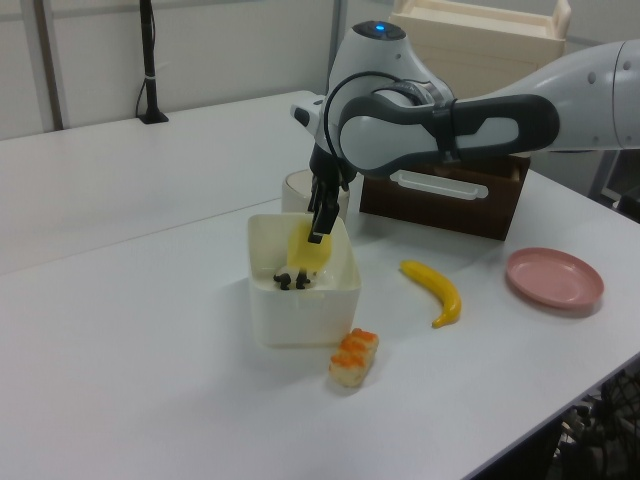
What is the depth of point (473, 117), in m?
0.640
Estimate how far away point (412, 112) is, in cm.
67.7
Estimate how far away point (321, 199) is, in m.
0.927
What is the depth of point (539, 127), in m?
0.616
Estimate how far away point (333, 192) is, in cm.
91.6
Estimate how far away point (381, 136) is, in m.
0.694
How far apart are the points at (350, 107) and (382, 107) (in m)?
0.046
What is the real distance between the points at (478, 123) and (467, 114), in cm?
1.5
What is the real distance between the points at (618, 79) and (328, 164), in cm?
40.6
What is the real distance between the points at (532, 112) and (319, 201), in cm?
39.8
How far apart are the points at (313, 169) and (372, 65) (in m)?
0.196
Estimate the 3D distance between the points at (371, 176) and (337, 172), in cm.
14.8
